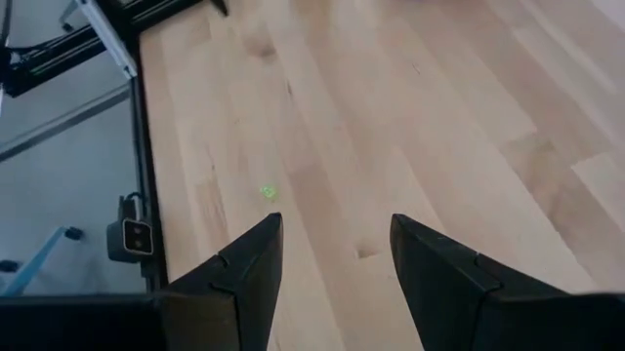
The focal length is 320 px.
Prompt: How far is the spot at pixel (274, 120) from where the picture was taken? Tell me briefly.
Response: The spot at pixel (274, 120) has a depth from the camera of 44.3 cm.

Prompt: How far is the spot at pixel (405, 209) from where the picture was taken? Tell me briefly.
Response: The spot at pixel (405, 209) has a depth from the camera of 35.0 cm.

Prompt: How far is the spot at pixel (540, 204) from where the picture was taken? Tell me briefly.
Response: The spot at pixel (540, 204) has a depth from the camera of 31.6 cm.

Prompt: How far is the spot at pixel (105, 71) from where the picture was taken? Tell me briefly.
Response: The spot at pixel (105, 71) has a depth from the camera of 60.9 cm.

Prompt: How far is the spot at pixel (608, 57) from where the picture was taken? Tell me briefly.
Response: The spot at pixel (608, 57) has a depth from the camera of 35.0 cm.

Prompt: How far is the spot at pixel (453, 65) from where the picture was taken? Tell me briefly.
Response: The spot at pixel (453, 65) has a depth from the camera of 39.9 cm.

